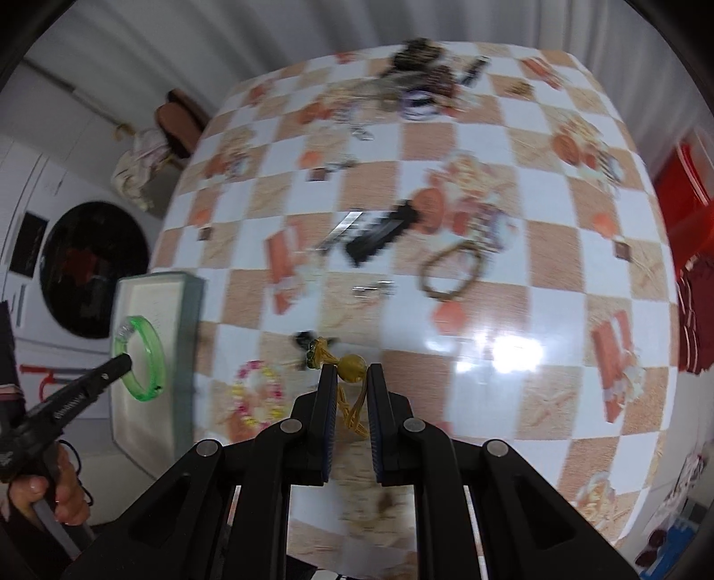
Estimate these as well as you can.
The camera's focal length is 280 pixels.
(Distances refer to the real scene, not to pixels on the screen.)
> What is the Euclidean distance between the spot at pixel <171, 134> and the spot at pixel <281, 250>?
721 millimeters.
> I'd like the distance from the camera to the spot at pixel <171, 134>.
585 millimeters.
> Now find how far the spot at pixel <359, 304> is from the spot at pixel <442, 305>.
74 millimeters.
